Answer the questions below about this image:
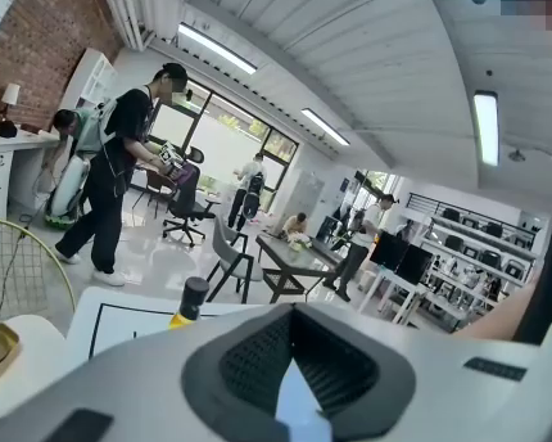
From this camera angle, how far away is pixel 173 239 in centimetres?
242.1

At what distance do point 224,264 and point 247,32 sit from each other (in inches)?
103.63

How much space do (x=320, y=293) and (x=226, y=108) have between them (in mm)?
4153

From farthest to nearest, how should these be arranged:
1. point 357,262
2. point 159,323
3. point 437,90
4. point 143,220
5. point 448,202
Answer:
point 448,202 → point 357,262 → point 143,220 → point 437,90 → point 159,323

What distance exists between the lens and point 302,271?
1540 mm

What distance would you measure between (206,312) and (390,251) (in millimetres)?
2607

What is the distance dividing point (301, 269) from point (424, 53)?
2.278 m

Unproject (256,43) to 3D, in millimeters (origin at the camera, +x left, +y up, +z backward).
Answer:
(285, 2191, -1872)

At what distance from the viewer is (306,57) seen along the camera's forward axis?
2.028 meters

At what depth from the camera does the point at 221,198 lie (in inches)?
169.85

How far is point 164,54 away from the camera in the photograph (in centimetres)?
274.9

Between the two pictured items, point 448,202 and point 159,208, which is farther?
point 448,202

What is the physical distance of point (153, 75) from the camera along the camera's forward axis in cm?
283.4

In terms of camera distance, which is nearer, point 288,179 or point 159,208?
point 159,208

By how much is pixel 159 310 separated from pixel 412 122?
333.7cm

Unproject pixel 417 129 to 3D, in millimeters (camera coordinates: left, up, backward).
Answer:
(-2086, 1353, -2270)

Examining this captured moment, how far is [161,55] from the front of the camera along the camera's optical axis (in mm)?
2732

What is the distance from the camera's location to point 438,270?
269.2cm

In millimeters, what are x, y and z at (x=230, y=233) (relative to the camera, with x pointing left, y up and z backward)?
(420, -114, -1773)

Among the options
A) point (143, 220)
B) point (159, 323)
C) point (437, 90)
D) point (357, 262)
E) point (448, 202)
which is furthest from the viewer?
point (448, 202)

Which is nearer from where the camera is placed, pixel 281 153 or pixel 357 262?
pixel 357 262

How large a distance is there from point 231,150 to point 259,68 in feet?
6.399

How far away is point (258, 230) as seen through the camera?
4398 mm
